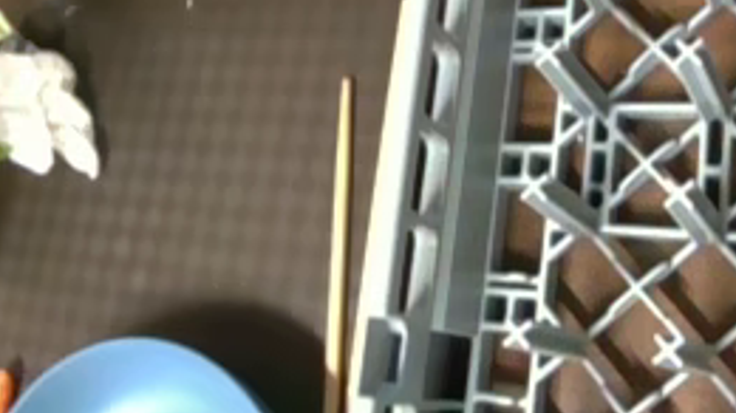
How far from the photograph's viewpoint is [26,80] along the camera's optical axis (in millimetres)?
553

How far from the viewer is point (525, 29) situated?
17.18 inches

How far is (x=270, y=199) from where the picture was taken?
496mm

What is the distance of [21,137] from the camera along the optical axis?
0.543m

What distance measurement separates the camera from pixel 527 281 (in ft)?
1.341

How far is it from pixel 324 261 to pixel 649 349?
0.168 m

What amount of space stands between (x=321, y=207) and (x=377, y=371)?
14.5 centimetres

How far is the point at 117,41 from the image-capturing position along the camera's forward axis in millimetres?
574

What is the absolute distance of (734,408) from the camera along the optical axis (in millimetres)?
356

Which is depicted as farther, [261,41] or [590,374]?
[261,41]

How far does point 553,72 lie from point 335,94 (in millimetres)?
168

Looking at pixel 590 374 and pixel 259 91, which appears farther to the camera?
pixel 259 91

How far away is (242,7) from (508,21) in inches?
6.96

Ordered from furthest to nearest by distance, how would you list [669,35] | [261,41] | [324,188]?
1. [261,41]
2. [324,188]
3. [669,35]

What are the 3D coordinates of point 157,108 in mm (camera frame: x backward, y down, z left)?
(-547, -58, 123)

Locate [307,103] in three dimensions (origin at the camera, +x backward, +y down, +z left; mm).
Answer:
(-497, -56, 32)

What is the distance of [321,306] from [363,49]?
0.447 ft

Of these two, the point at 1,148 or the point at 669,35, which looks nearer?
the point at 669,35

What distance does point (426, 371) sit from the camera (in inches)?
14.91

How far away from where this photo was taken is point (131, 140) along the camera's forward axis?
55.2cm

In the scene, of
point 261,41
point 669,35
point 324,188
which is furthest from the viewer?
point 261,41

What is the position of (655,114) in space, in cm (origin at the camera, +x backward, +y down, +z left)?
(-39.6, -4.1, -12.7)

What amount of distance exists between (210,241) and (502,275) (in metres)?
0.175
